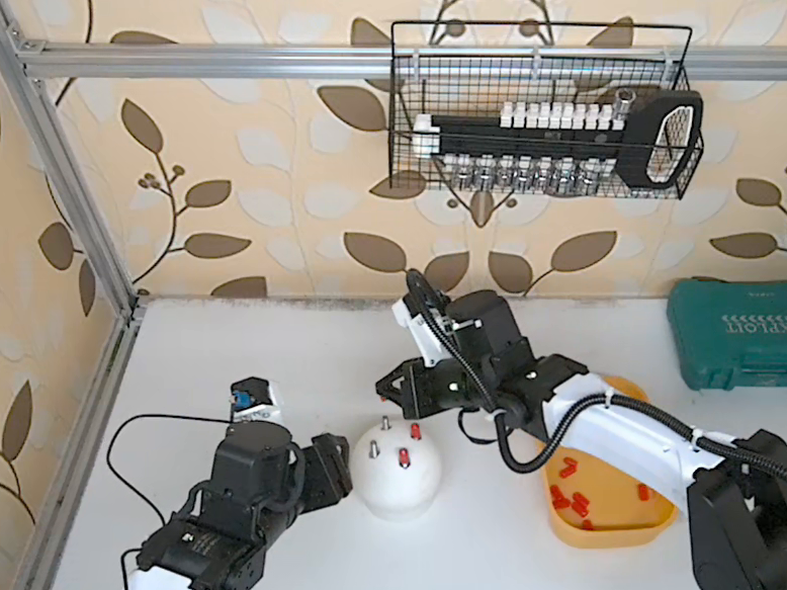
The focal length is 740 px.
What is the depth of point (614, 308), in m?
1.225
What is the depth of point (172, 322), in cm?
121.8
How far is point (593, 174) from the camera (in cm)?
89.2
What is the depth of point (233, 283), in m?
1.244
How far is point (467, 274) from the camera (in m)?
1.234
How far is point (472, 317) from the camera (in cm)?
74.9
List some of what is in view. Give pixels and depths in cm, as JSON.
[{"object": "green plastic tool case", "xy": [730, 334], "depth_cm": 112.5}, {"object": "socket set rail black", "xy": [651, 140], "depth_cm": 85.6}]
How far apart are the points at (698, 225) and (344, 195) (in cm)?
54.4
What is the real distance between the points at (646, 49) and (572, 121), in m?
0.194
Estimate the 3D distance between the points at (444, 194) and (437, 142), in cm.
26.9
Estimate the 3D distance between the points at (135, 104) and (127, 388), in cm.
40.7
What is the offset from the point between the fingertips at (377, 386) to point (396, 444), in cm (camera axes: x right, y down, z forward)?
2.4, 7.1, -2.6
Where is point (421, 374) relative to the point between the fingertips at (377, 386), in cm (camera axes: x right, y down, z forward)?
5.6, -1.4, -9.0
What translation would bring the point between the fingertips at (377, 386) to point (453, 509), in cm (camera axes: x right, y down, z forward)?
9.6, 16.5, 6.2
